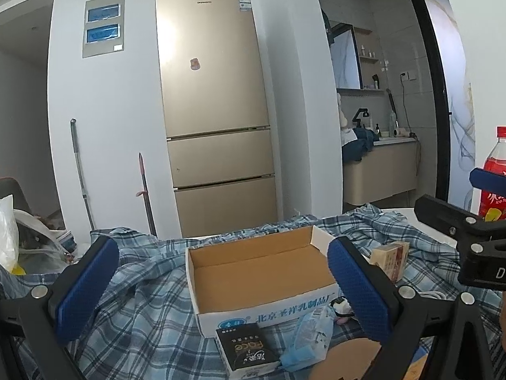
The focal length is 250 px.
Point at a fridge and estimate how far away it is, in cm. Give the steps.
Location: (211, 74)
Edges: (164, 115), (266, 104)
Size in the image = sqrt((266 - 164)^2 + (115 - 104)^2) = 103 px
Physical size: about 50.8 cm
Depth = focal length * physical size / size in the image = 250 * 50.8 / 103 = 123.3 cm
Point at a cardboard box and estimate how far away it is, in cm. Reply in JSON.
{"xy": [247, 356], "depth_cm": 18.1}
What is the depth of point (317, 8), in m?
1.304
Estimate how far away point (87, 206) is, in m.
1.617
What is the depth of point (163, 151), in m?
1.678
